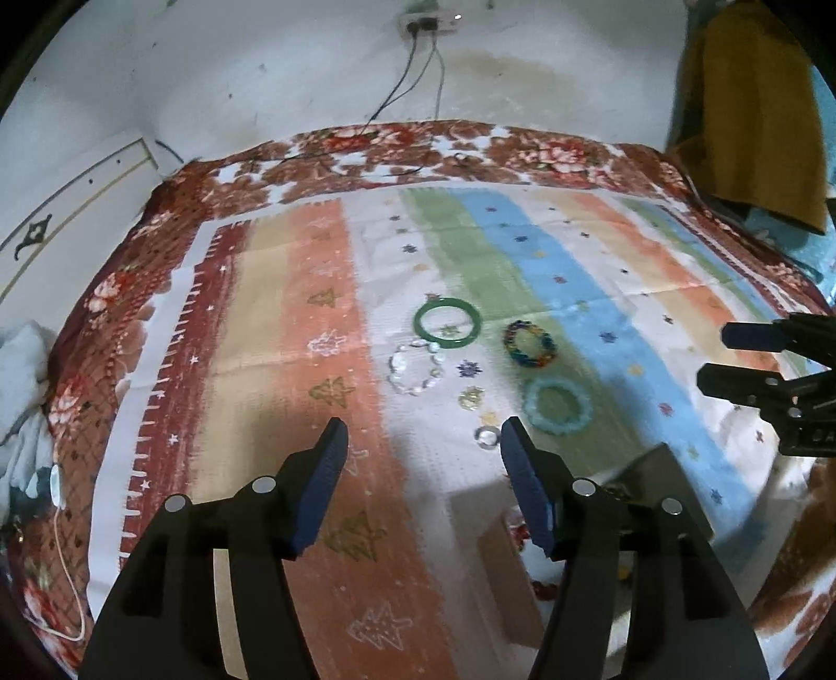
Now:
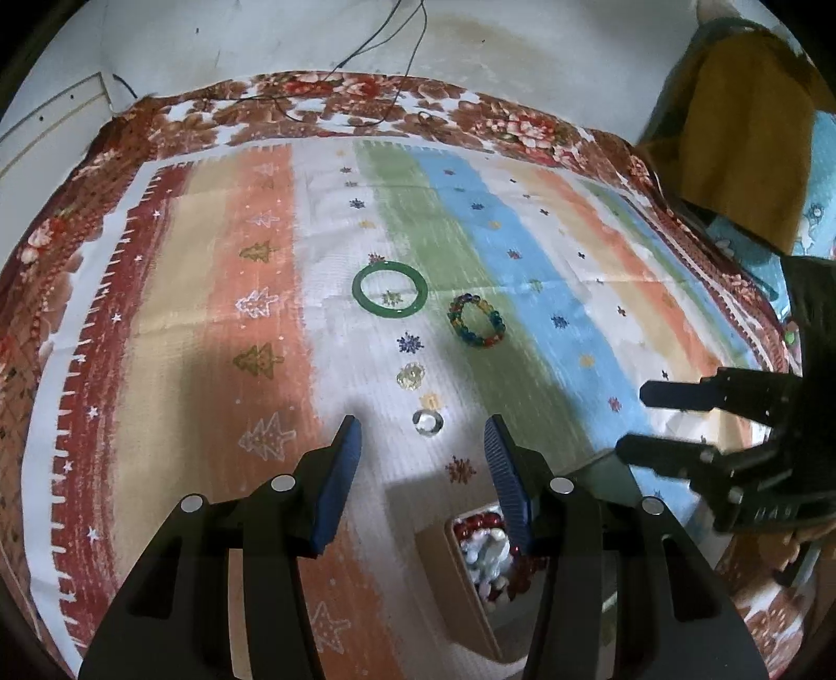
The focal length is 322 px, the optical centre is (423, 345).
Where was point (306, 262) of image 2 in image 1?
[369, 305]
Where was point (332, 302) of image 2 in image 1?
[396, 339]
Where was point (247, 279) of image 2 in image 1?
[316, 323]
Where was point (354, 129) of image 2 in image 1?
[397, 178]
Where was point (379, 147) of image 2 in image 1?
[423, 193]
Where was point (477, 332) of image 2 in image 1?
[529, 354]
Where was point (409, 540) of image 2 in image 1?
[472, 544]
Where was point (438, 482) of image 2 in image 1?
[498, 490]
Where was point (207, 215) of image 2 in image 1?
[272, 268]
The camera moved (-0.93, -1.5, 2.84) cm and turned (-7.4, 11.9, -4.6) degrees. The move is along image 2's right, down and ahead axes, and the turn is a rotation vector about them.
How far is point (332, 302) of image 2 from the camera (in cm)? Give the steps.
Same point in image 1: (396, 339)
Lens distortion: small
Corrected for the turn = (396, 339) rotated by (7.4, -11.9, 4.6) degrees = (328, 291)
Shift in y = 291 - 302 = -11 px
Pixels from centre = 291 - 345 = -54 px
Depth = (focal length · move down - pixels from centre · move ahead) / shift = (322 · (-1.5) - (-54) · 2.84) / (-11) = (-483 - (-153.36)) / (-11) = -329.64 / (-11) = 30.0 cm
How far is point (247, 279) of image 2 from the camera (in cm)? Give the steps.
Same point in image 1: (316, 323)
Lens distortion: too large to triangulate
Depth by eye ≈ 28.3 cm
